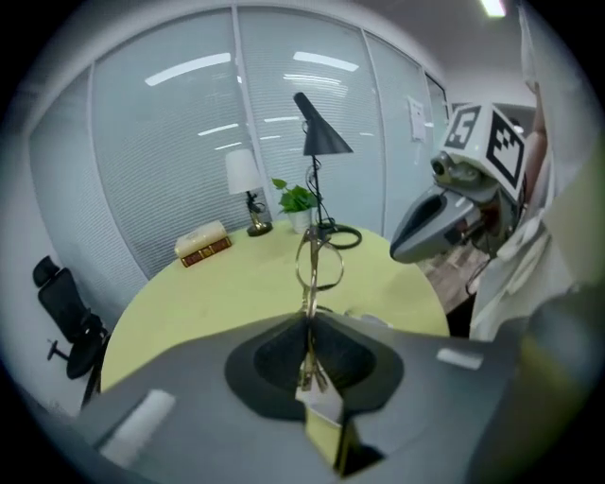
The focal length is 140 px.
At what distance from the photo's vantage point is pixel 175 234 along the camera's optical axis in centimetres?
72.1

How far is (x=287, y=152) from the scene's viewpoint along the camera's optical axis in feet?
2.658

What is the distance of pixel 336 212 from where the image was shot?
3.647 feet

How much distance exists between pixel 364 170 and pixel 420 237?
1174 mm

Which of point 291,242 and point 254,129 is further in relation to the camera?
point 254,129

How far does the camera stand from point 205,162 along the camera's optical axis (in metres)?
0.651

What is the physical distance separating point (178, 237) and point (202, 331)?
801 millimetres

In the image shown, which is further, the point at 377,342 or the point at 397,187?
the point at 397,187

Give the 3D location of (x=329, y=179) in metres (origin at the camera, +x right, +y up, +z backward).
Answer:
(0.175, 0.455, -0.981)

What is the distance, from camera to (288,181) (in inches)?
34.77

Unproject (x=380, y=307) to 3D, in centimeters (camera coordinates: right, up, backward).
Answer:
(14.3, -12.6, -23.9)

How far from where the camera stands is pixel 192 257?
48.9 centimetres

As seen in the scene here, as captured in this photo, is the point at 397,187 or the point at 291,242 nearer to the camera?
the point at 291,242

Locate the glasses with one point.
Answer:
(318, 263)

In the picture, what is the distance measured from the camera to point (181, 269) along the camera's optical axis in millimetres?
470

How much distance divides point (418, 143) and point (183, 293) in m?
2.300

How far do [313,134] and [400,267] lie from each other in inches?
16.43

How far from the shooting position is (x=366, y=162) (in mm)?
1043
